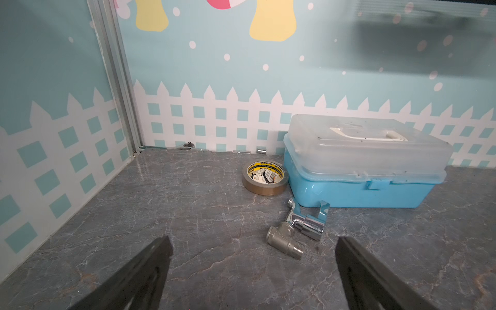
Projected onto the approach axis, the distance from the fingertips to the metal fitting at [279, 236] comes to 0.102 metres.
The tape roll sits 0.370 metres from the camera.
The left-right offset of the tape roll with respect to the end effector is 0.034 metres to the right.
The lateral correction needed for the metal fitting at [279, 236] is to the right.
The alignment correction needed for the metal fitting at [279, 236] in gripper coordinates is 0.041 metres to the right and 0.121 metres down.
